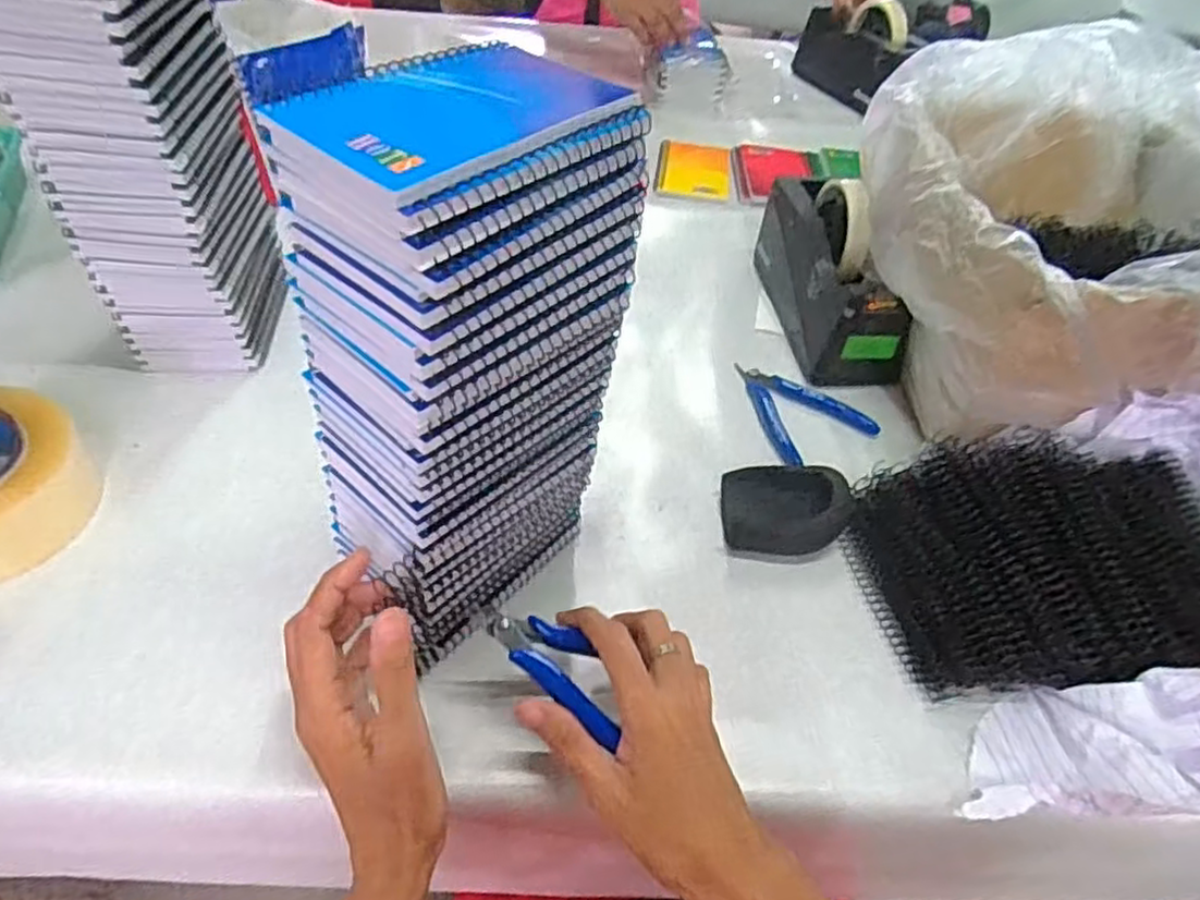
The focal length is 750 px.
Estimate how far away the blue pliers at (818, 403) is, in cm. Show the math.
Edge pixels: (738, 374), (880, 426)
Real size across the line of sight ≈ 12.2 cm
Size in pixels = sqrt((880 - 738)^2 + (426 - 374)^2) = 151 px
Distance from the camera = focal length * real size / size in pixels = 750 * 12.2 / 151 = 60.6 cm
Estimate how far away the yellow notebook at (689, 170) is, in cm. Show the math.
Edge pixels: (655, 173), (733, 174)
Real size across the line of sight ≈ 9.0 cm
Size in pixels = sqrt((733 - 655)^2 + (174 - 173)^2) = 78 px
Distance from the camera = focal length * real size / size in pixels = 750 * 9.0 / 78 = 86.5 cm
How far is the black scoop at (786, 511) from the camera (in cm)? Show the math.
Edge pixels: (719, 506), (853, 506)
Real size across the line of sight ≈ 9.3 cm
Size in pixels = 853 - 719 = 134 px
Distance from the camera = focal length * real size / size in pixels = 750 * 9.3 / 134 = 52.1 cm
